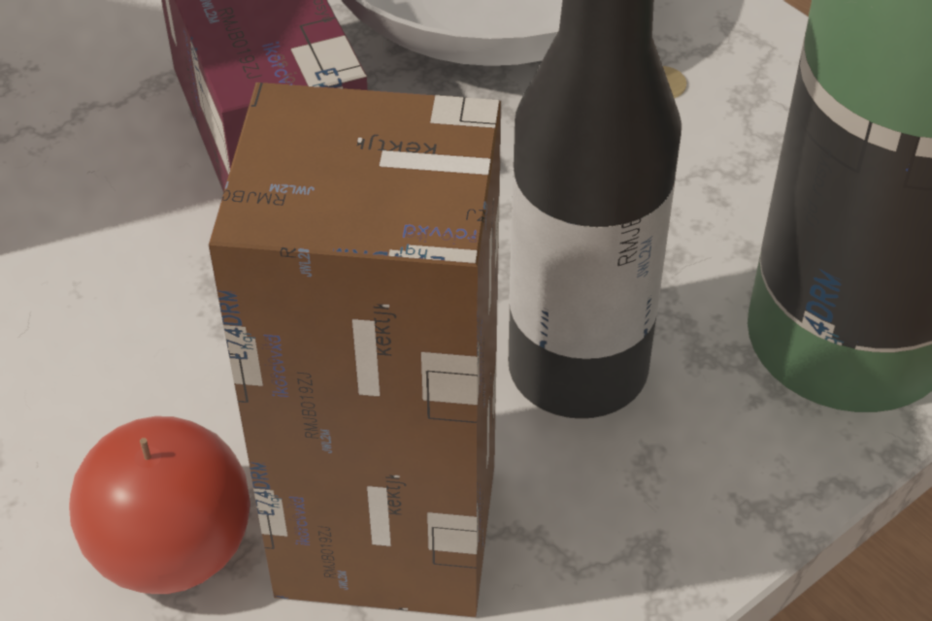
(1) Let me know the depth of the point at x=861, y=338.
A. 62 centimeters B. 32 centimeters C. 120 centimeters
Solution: A
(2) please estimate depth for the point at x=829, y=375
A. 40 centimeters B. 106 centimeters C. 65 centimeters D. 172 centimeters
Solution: C
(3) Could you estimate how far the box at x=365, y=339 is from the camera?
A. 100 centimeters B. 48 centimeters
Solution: B
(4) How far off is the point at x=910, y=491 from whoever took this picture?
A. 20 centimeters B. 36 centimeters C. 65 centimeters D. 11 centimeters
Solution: C
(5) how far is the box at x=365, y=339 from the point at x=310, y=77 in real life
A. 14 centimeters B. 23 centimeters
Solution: B
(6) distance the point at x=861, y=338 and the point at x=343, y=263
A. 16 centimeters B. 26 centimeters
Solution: B
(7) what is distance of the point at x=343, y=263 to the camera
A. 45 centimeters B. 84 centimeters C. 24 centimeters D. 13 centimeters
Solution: A
